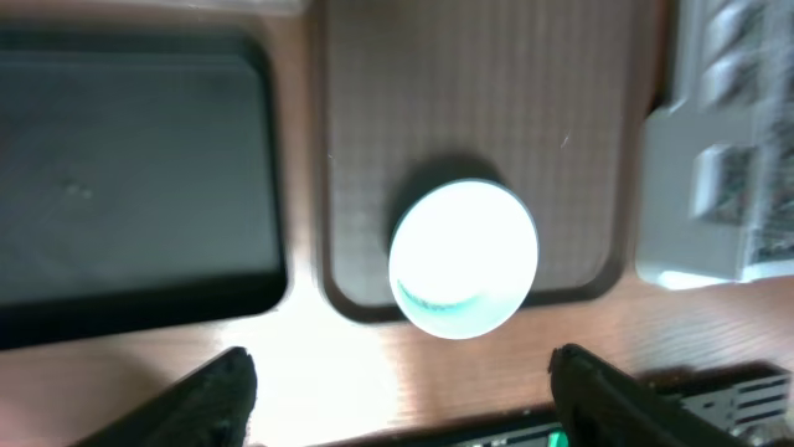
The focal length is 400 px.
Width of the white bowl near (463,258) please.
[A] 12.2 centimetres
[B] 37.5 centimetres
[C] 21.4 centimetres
[A]
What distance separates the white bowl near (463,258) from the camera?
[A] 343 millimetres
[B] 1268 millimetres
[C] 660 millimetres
[A]
